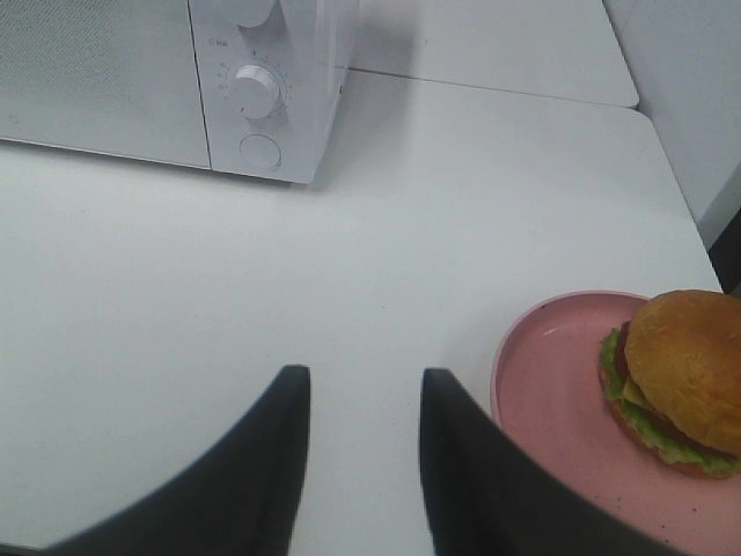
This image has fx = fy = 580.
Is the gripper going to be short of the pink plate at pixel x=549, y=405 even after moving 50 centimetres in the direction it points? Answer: No.
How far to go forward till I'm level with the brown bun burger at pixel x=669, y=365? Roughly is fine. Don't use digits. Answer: Eighteen centimetres.
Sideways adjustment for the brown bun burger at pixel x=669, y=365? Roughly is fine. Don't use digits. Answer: Seventeen centimetres right.
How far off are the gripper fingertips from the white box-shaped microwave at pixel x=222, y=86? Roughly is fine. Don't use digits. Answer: Thirty-nine centimetres.
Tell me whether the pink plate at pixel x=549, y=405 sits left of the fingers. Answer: No.
